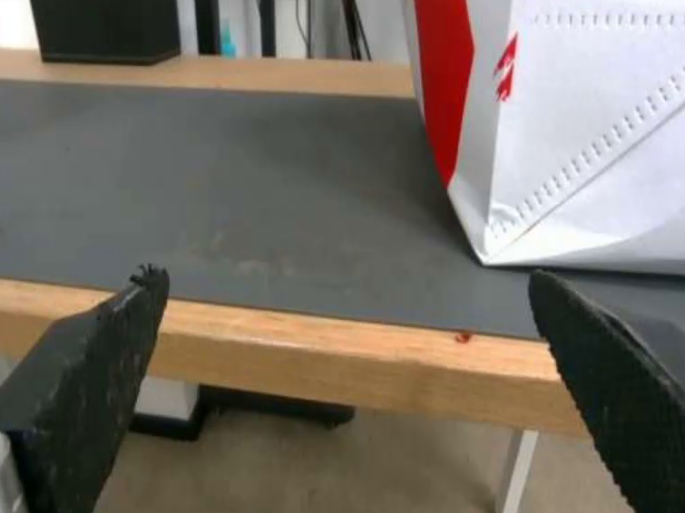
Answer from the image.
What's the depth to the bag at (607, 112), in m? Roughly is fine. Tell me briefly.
Looking through the camera, the bag at (607, 112) is about 0.23 metres away.
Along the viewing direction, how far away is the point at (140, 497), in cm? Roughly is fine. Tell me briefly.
The z-distance from the camera to the point at (140, 497) is 105 centimetres.
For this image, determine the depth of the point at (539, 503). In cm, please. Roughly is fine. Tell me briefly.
From the lens, the point at (539, 503) is about 107 centimetres away.
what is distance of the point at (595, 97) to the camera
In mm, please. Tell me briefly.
In this image, the depth of the point at (595, 97) is roughly 230 millimetres.
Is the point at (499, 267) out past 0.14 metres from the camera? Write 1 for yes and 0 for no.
1
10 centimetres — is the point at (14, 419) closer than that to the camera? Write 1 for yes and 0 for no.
1
